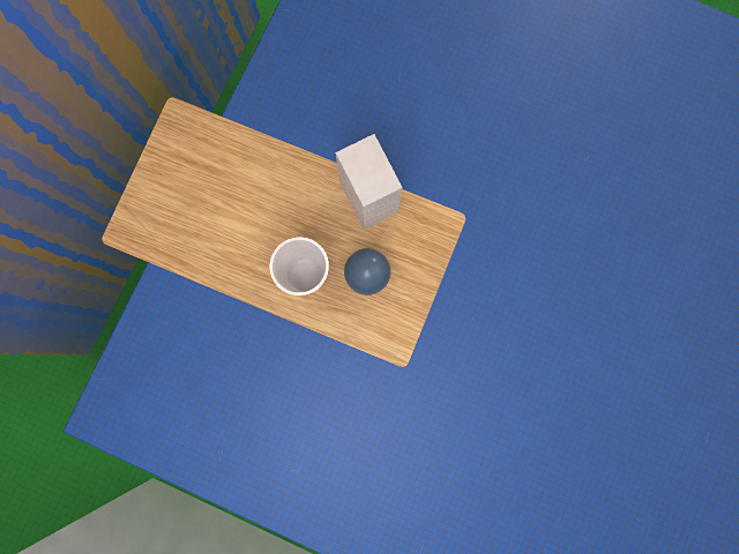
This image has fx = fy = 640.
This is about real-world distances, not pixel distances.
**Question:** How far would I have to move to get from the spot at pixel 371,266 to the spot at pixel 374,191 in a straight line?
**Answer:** About 10 centimeters.

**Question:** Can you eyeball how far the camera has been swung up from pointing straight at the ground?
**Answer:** About 7°.

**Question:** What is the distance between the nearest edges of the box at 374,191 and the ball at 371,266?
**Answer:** About 3 centimeters.

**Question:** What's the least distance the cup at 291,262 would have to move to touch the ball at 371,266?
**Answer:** About 2 centimeters.

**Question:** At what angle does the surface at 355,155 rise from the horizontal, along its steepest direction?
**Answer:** About 0°.

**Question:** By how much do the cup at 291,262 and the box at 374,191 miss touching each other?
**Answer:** About 6 centimeters.

